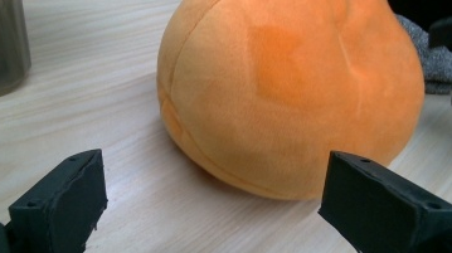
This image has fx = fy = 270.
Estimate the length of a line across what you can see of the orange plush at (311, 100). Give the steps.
Actual size ~ 13.7 cm
Opposite edges: (160, 100), (422, 100)
Size in pixels = 422 - 160 = 262 px
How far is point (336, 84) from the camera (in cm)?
12.1
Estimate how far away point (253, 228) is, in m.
0.15
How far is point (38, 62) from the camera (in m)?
0.19
